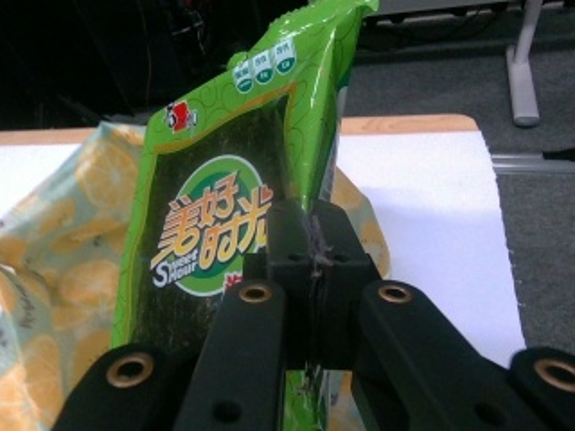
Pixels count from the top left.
Is the distance from the camera to the green snack packet located at (243, 189) smaller than the distance from the camera to the yellow-patterned bag located at (53, 277)?
Options: Yes | No
Answer:
Yes
Which is the far one, point (196, 99) or point (54, 133)?
Options: point (196, 99) | point (54, 133)
Answer:
point (54, 133)
I'd like the distance from the camera to point (439, 76).
Options: 2677 millimeters | 1591 millimeters
Answer:
1591 millimeters
